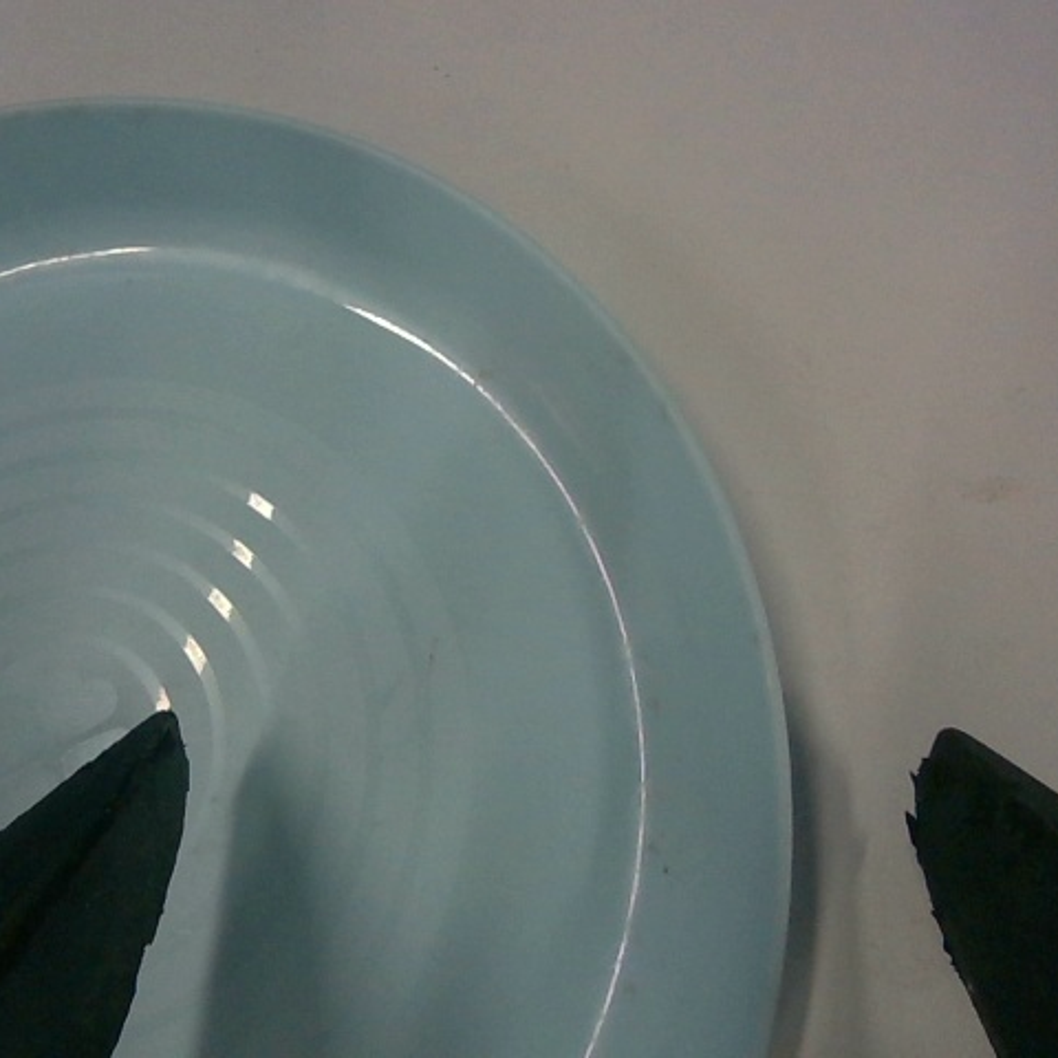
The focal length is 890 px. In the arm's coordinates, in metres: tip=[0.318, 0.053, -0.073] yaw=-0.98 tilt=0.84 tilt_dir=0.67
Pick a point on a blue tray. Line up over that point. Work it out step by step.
Blue tray: at (305, 554)
Spot straight below the gripper: (547, 754)
Offset right in the picture ≈ -0.033 m
Offset up in the picture ≈ 0.027 m
Picture right, in the arm's axes = (cos(yaw), sin(yaw)) = (cos(-0.98), sin(-0.98)) = (0.557, -0.830)
Picture up, in the arm's axes = (-sin(yaw), cos(yaw)) = (0.830, 0.557)
Move = offset right × picture right + offset up × picture up = -0.033 × (0.557, -0.830) + 0.027 × (0.830, 0.557) = (0.004, 0.042) m
Target = tip + move = (0.318, 0.053) + (0.004, 0.042) = (0.322, 0.095) m
Length of the move = √(0.004² + 0.042²) = 0.042 m
Lined up to begin with (within 0.02 m)? 0.042 ≥ 0.02, so no
